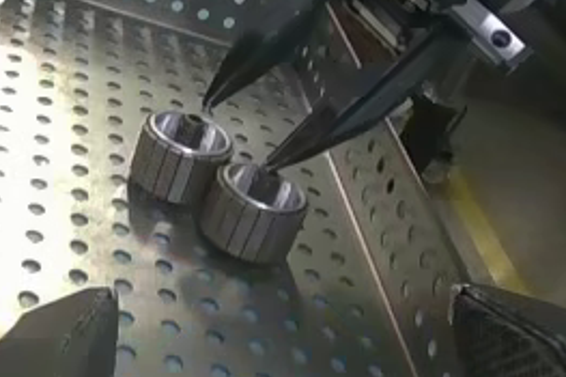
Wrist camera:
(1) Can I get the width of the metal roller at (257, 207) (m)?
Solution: 0.035 m, roughly.
